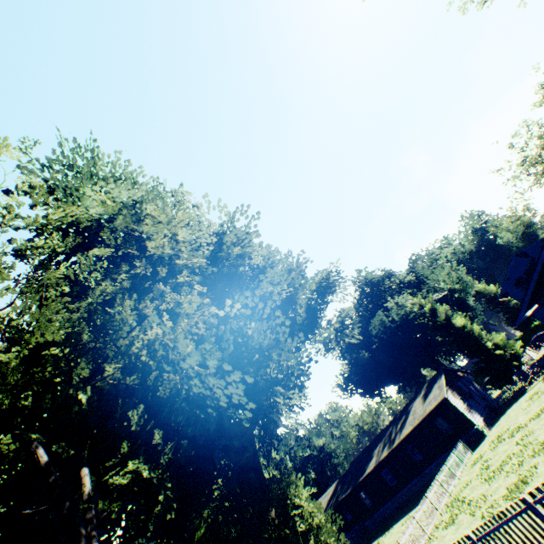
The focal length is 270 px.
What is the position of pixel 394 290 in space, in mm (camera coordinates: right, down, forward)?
(24779, 3687, 54875)

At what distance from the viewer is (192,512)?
72.2 feet

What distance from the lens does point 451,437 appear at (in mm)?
28266

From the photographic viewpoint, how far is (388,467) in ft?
107

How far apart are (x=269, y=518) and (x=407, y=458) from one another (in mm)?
19940

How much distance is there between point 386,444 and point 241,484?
69.1 feet

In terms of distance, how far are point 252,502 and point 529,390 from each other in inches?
1139

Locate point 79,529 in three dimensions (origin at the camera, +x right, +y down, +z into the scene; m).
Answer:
(-5.51, 7.38, 7.79)

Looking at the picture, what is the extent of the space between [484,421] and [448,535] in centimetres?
1808

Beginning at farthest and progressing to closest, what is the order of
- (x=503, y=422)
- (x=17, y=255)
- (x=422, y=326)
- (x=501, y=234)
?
1. (x=501, y=234)
2. (x=422, y=326)
3. (x=503, y=422)
4. (x=17, y=255)

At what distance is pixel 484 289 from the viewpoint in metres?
65.3

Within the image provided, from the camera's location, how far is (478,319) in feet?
161

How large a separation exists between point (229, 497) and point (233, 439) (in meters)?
8.72

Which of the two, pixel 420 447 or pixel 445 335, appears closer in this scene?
pixel 420 447

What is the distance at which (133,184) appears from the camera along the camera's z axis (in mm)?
23094

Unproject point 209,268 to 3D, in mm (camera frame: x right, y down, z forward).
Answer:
(-4974, -305, 21656)

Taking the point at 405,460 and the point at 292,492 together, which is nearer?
the point at 292,492

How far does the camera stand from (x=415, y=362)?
48844 mm

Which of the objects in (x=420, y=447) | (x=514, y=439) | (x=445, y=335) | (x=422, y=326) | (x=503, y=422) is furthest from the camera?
(x=422, y=326)

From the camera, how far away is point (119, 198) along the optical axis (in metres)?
16.2

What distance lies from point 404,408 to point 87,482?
122 ft

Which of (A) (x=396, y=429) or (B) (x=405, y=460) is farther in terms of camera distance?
(A) (x=396, y=429)

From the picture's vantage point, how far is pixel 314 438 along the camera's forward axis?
206ft
